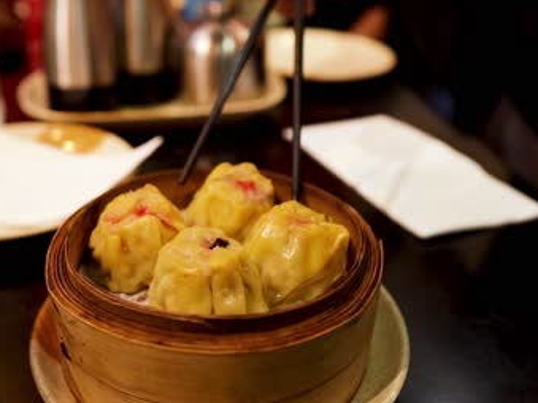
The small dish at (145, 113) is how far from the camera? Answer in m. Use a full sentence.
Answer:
The depth of the small dish at (145, 113) is 0.694 metres.
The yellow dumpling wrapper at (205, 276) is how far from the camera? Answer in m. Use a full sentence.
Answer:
The depth of the yellow dumpling wrapper at (205, 276) is 0.418 metres.
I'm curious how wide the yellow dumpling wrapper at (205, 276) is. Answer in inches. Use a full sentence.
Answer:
The real width of the yellow dumpling wrapper at (205, 276) is roughly 1.9 inches.
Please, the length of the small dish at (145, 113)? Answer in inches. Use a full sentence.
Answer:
Along its longest axis, the small dish at (145, 113) measures 7.6 inches.
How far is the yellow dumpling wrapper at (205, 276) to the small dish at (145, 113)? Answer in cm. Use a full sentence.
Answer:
distance from the yellow dumpling wrapper at (205, 276) to the small dish at (145, 113) is roughly 29.6 centimetres
